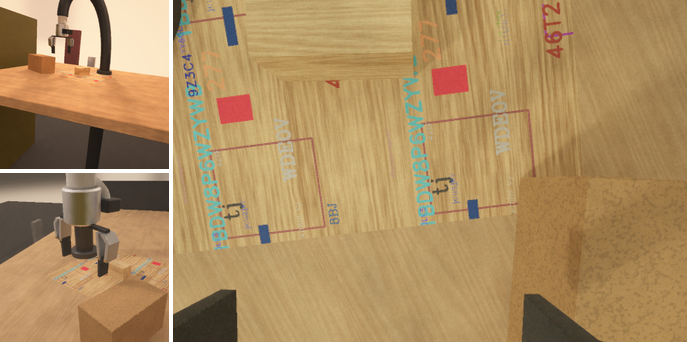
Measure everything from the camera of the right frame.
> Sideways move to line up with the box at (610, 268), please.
9.4 centimetres to the right, more or less.
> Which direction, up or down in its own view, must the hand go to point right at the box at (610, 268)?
Up, in the camera frame.
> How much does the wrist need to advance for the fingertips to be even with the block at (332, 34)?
5.9 centimetres ahead.
